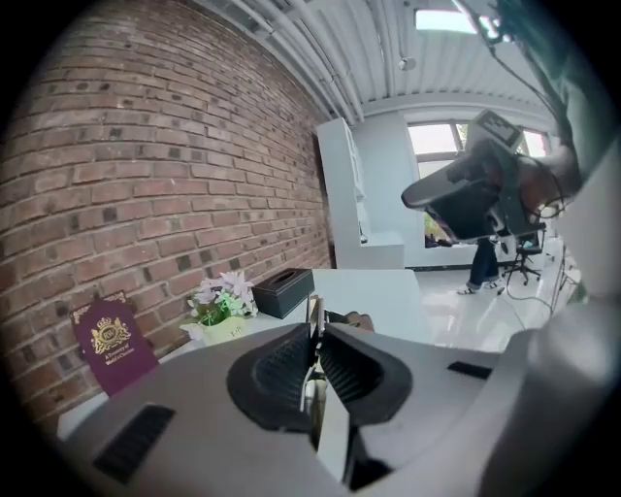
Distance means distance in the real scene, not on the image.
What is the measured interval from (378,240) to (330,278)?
3.178 feet

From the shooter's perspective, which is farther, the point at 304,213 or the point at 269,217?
the point at 304,213

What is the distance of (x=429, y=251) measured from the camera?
1974 mm

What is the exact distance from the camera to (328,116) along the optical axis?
1.720m

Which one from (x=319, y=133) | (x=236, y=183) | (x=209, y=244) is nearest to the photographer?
(x=209, y=244)

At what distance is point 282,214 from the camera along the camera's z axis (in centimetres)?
79.8

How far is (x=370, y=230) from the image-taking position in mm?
2221

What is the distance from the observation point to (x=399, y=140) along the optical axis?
1775 millimetres

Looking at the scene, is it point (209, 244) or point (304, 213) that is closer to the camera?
point (209, 244)

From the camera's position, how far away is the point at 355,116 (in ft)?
5.743

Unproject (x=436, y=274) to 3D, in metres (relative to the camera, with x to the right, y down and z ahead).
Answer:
(1.988, 0.426, 1.932)

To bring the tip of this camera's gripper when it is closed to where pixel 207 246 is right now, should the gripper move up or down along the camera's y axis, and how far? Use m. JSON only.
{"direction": "up", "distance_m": 0.060}

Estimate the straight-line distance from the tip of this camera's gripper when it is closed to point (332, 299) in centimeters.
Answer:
41.8

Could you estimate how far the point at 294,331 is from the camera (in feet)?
0.303

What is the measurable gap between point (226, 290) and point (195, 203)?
1.040 ft

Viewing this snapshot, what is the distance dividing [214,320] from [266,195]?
0.589 m

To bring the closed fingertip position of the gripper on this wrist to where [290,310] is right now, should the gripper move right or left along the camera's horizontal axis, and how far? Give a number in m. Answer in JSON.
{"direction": "left", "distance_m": 0.081}

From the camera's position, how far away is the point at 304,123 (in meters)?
1.058

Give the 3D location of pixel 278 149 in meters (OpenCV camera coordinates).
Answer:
(-0.205, -0.598, 0.772)

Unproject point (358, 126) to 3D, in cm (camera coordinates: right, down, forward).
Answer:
(74.7, -199.3, 193.5)

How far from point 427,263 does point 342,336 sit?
2680 millimetres

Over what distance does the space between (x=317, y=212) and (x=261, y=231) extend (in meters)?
0.646

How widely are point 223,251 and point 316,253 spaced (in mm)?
749

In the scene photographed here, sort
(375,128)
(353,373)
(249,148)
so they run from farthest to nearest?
(375,128), (249,148), (353,373)

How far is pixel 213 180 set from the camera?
17.49 inches

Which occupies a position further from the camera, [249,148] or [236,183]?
[249,148]

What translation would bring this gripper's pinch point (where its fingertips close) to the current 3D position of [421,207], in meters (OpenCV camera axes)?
(0.127, -0.104, 0.044)
